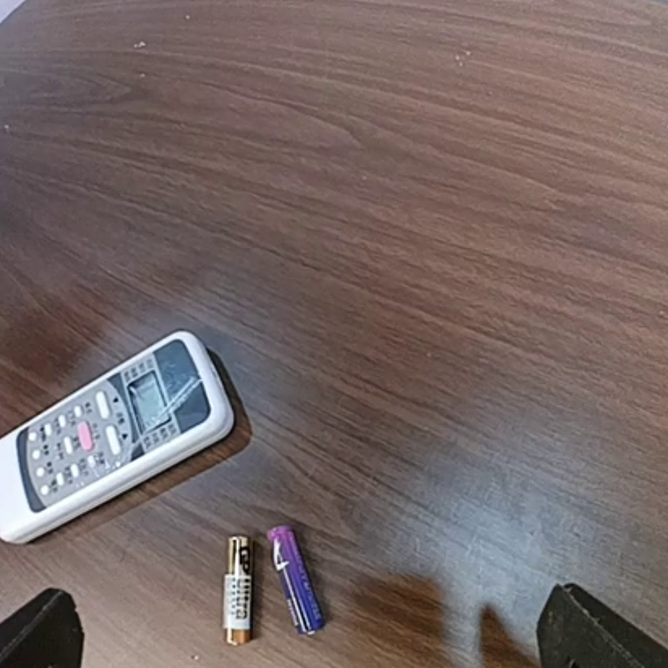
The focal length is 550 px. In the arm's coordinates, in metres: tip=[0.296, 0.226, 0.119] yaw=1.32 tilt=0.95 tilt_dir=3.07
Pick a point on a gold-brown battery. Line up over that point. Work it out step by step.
Gold-brown battery: pixel (239, 590)
Going straight down, the gripper lands at: (387, 623)
Gap right in the image: about -0.055 m
Gap up in the image: about 0.014 m
Image right, in the arm's axes = (cos(yaw), sin(yaw)) = (cos(1.32), sin(1.32)) = (0.248, 0.969)
Image up, in the arm's axes = (-sin(yaw), cos(yaw)) = (-0.969, 0.248)
Move = gap right * image right + gap up * image up = -0.055 * (0.248, 0.969) + 0.014 * (-0.969, 0.248) = (-0.027, -0.050) m
Goal = tip + move = (0.296, 0.226) + (-0.027, -0.050) = (0.269, 0.176) m
Length of the move = sqrt((-0.027)^2 + (-0.050)^2) = 0.057 m
Lined up before moving (within 0.02 m)? 0.057 >= 0.02, so no
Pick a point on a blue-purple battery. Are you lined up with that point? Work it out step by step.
Blue-purple battery: pixel (292, 579)
Going straight down, the gripper lands at: (387, 623)
Gap right in the image: about -0.034 m
Gap up in the image: about 0.018 m
Image right, in the arm's axes = (cos(yaw), sin(yaw)) = (cos(1.32), sin(1.32)) = (0.248, 0.969)
Image up, in the arm's axes = (-sin(yaw), cos(yaw)) = (-0.969, 0.248)
Move = gap right * image right + gap up * image up = -0.034 * (0.248, 0.969) + 0.018 * (-0.969, 0.248) = (-0.026, -0.028) m
Goal = tip + move = (0.296, 0.226) + (-0.026, -0.028) = (0.270, 0.198) m
Length of the move = sqrt((-0.026)^2 + (-0.028)^2) = 0.038 m
Lined up (within 0.02 m)? 0.038 >= 0.02, so no
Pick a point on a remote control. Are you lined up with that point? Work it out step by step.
Remote control: pixel (109, 433)
Going straight down, the gripper lands at: (387, 623)
Gap right in the image: about -0.113 m
Gap up in the image: about 0.080 m
Image right, in the arm's axes = (cos(yaw), sin(yaw)) = (cos(1.32), sin(1.32)) = (0.248, 0.969)
Image up, in the arm's axes = (-sin(yaw), cos(yaw)) = (-0.969, 0.248)
Move = gap right * image right + gap up * image up = -0.113 * (0.248, 0.969) + 0.080 * (-0.969, 0.248) = (-0.106, -0.090) m
Goal = tip + move = (0.296, 0.226) + (-0.106, -0.090) = (0.190, 0.136) m
Length of the move = sqrt((-0.106)^2 + (-0.090)^2) = 0.139 m
Lined up (within 0.02 m)? 0.139 >= 0.02, so no
